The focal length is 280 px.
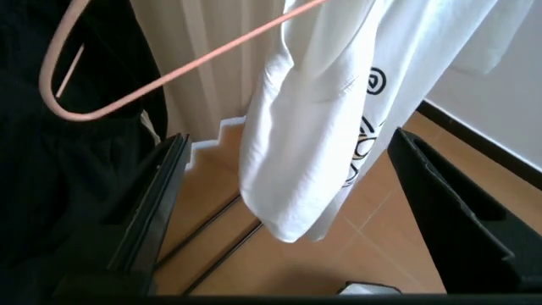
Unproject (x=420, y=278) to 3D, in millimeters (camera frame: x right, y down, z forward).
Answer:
(632, 526, 1135)

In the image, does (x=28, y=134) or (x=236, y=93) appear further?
(x=236, y=93)

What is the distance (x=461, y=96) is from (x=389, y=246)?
0.825m

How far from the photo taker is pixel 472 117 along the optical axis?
137.6 centimetres

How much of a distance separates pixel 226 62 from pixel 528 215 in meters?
1.535

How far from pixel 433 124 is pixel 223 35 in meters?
1.243

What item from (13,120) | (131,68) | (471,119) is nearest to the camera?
(13,120)

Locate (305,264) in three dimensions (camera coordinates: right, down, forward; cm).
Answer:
(15.5, 47.8, 116.6)

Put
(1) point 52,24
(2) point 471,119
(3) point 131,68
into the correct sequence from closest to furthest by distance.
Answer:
(1) point 52,24 → (3) point 131,68 → (2) point 471,119

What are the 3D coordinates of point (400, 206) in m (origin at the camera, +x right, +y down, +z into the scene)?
(0.624, 0.257, 1.301)

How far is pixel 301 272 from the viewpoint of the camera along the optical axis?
1150 millimetres

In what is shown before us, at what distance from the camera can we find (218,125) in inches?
55.68

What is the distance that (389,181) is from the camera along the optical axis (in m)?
1.369

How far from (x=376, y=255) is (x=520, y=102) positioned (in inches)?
35.86

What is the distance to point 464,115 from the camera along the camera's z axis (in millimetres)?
1403

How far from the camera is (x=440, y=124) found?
152.5 centimetres

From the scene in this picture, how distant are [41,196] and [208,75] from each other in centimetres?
92.8

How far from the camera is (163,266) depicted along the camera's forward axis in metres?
1.153

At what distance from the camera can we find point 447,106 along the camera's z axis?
1.435 m

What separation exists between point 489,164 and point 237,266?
4.465ft

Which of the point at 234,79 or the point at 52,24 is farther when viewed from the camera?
the point at 234,79

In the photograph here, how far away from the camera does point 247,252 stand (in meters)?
1.192

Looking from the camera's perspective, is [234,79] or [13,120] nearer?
[13,120]
